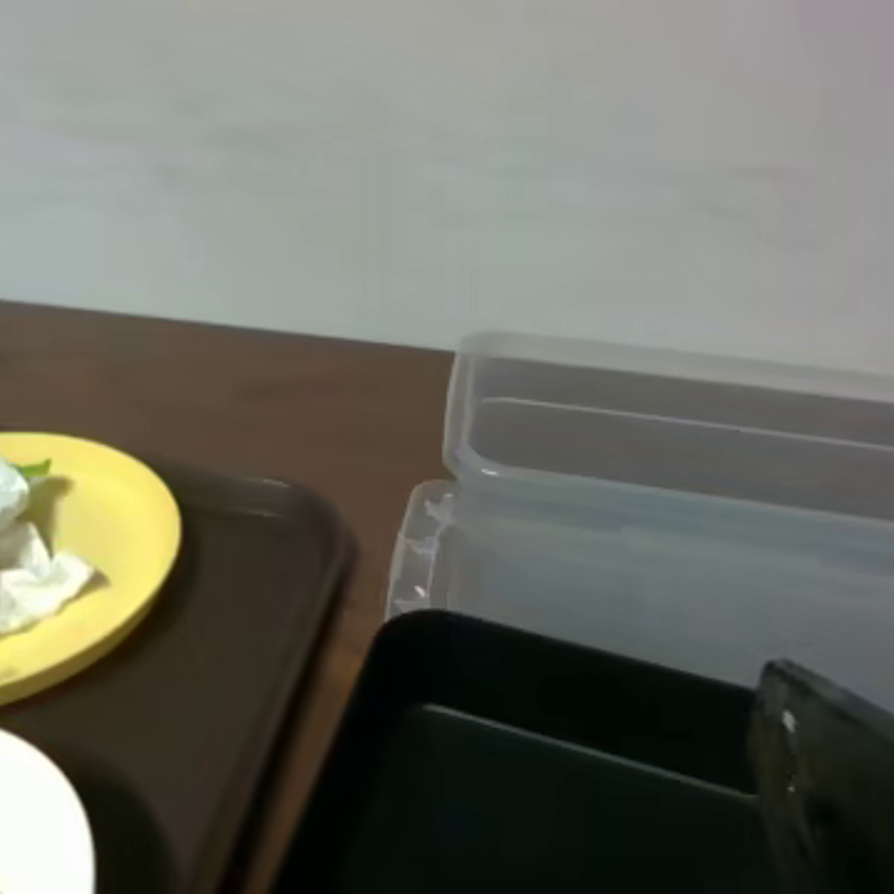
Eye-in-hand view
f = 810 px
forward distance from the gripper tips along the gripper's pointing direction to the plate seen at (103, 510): 27.3 cm
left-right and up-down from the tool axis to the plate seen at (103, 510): 11.6 cm to the left, 12.2 cm down
